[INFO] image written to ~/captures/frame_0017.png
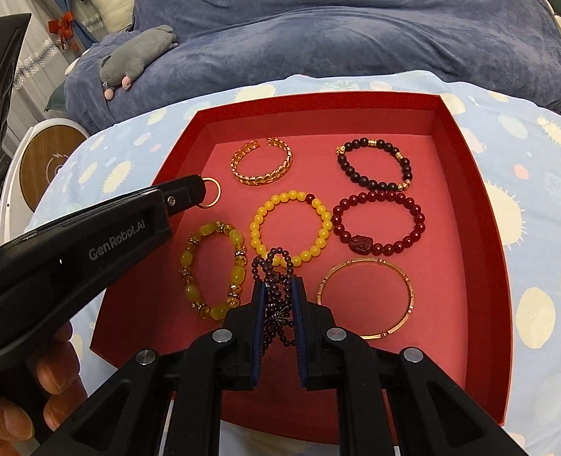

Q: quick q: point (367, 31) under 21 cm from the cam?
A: Nope
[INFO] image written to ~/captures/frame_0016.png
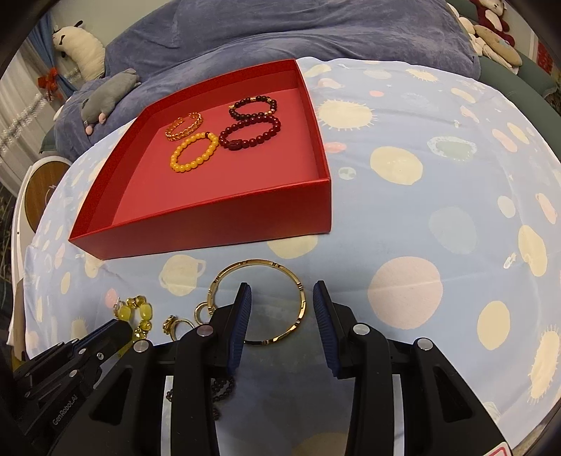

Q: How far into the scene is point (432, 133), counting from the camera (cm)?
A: 16.7
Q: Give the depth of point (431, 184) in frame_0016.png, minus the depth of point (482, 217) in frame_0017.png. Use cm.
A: 2.8
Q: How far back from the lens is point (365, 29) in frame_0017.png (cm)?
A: 52.2
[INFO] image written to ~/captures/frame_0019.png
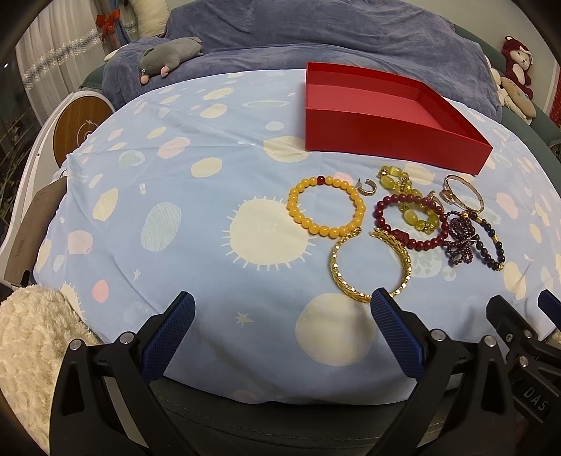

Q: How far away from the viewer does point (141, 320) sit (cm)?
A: 11.9
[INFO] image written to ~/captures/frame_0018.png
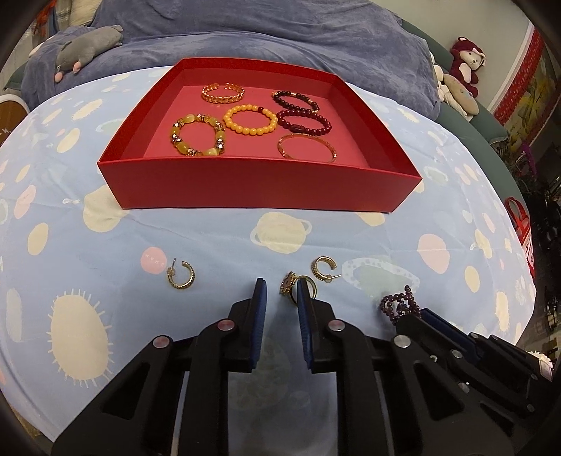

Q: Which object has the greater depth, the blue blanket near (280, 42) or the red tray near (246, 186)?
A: blue blanket
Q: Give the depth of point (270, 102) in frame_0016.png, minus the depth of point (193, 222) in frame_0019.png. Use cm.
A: 6.6
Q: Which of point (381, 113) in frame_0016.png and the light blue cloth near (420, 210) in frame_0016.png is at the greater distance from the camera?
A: point (381, 113) in frame_0016.png
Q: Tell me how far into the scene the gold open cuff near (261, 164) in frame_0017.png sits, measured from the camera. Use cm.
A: 22.9
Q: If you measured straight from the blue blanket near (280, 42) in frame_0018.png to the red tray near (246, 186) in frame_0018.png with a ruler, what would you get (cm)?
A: 94.3
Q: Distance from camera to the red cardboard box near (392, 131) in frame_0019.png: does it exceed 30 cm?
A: Nope
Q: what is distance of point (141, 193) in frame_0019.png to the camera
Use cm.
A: 19.3
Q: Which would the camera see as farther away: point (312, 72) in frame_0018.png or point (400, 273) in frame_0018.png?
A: point (312, 72) in frame_0018.png
